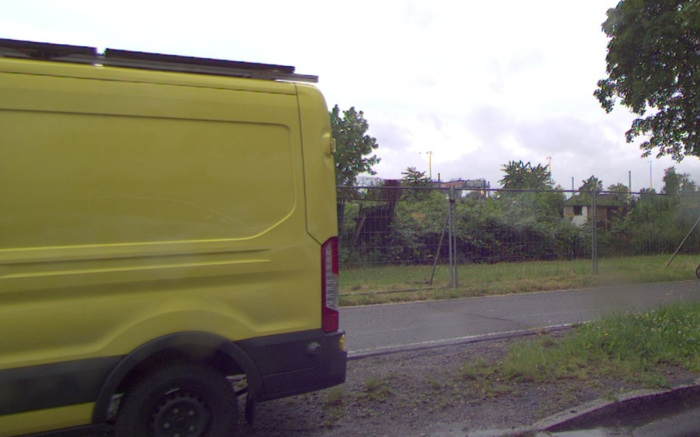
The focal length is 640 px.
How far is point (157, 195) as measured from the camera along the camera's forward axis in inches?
159

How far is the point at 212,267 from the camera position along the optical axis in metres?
4.17

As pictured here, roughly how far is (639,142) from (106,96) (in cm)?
3411

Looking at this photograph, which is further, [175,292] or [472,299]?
[472,299]

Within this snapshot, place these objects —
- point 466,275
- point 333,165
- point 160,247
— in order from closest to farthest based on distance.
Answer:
point 160,247 → point 333,165 → point 466,275

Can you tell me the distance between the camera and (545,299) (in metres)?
9.61

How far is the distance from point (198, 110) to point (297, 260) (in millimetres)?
1112

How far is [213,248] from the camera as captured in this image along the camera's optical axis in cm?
415

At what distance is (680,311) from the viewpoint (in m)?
7.84

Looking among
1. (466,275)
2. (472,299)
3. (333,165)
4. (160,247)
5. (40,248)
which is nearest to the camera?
(40,248)

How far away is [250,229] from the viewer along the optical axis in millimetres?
4244

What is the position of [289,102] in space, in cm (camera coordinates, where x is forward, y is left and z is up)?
(433, 39, 74)

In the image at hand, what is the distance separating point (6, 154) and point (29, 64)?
0.49 m

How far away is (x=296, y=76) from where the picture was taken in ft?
14.5

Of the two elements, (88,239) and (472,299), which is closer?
(88,239)

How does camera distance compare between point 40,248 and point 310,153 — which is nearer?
point 40,248

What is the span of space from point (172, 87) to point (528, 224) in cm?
1912

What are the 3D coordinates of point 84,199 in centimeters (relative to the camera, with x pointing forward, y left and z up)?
(389, 147, 11)

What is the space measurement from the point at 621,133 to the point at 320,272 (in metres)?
31.0

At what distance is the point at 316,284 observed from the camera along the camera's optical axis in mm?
4421

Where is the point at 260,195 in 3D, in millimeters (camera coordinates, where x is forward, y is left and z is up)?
(4240, 560, 145)

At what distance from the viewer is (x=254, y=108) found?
13.9ft

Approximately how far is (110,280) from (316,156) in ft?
4.71
